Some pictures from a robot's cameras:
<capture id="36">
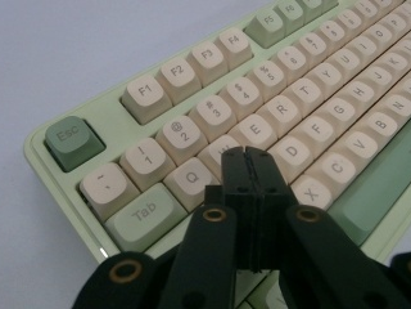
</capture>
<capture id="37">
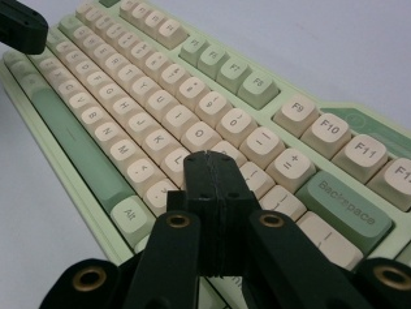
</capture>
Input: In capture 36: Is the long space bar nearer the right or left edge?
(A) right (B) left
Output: (A)
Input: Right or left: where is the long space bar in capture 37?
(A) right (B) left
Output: (B)
